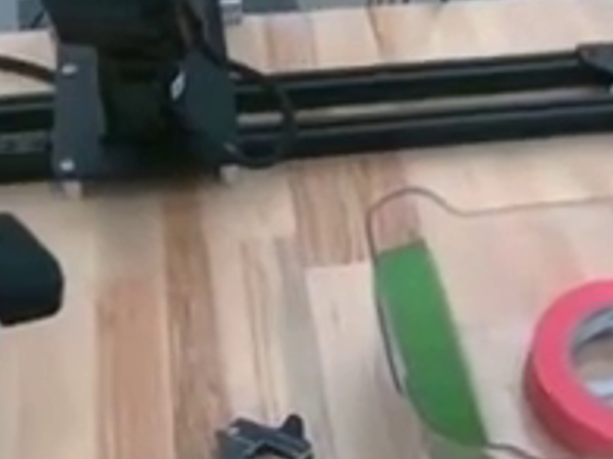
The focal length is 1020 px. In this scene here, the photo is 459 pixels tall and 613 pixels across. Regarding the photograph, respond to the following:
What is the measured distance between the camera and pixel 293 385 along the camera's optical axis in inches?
23.17

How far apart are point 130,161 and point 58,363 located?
163 mm

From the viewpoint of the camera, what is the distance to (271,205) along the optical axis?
2.296ft

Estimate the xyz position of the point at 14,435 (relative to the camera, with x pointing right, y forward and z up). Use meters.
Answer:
(-0.164, 0.562, -0.116)

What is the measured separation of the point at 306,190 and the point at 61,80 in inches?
7.90

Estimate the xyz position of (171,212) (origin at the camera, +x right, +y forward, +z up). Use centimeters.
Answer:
(-9.1, 69.4, 1.0)

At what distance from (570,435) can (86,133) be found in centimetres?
38.1

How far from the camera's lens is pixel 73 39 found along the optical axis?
644 millimetres

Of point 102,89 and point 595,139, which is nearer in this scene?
point 102,89

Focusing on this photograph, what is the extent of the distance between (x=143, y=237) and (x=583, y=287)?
0.923 feet

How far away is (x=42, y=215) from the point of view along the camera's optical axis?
69.1 cm

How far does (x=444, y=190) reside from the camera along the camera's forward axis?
71.0cm

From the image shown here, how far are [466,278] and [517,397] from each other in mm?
97

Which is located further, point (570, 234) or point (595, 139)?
point (595, 139)

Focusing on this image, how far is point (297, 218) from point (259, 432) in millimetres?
191

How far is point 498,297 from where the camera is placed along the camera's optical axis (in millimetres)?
638

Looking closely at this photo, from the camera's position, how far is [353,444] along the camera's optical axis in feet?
1.83

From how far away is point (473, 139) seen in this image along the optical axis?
745 mm

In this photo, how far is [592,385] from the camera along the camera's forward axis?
23.00 inches

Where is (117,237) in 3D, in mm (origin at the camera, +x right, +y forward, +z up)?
(-124, 677, -7)
